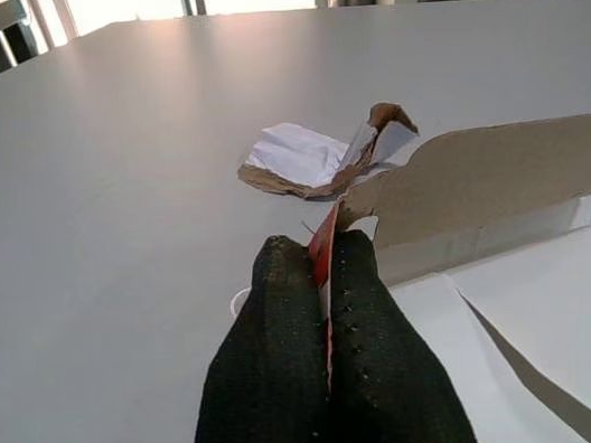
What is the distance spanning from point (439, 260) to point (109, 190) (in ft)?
0.564

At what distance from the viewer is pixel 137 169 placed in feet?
0.842

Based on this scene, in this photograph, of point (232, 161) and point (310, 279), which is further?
point (232, 161)

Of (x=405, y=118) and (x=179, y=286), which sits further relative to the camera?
(x=405, y=118)

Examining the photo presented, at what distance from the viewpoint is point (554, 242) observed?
0.629 feet

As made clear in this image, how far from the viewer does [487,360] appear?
5.46 inches

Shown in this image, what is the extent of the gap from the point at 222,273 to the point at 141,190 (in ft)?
0.288

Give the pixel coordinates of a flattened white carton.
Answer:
(550, 324)

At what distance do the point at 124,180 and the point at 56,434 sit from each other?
149mm

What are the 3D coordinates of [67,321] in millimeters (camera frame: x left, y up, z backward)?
(84, -37, -163)

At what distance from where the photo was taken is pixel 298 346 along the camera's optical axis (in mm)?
62

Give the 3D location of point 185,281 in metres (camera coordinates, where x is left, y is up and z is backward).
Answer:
(0.043, -0.023, -0.174)

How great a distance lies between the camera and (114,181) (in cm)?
24.7

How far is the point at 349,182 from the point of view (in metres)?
0.225

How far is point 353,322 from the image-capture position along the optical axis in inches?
2.63

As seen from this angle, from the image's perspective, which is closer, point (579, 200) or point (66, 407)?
point (66, 407)

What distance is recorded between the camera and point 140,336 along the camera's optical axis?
15.4cm
